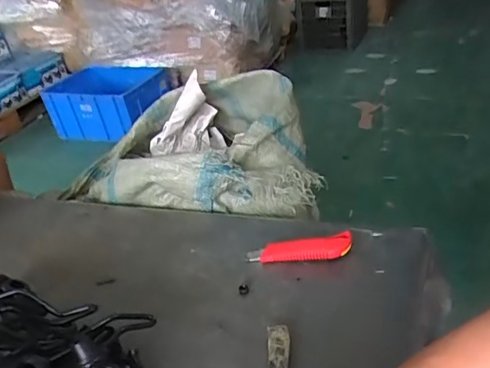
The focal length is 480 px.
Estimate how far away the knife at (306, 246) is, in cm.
68.9
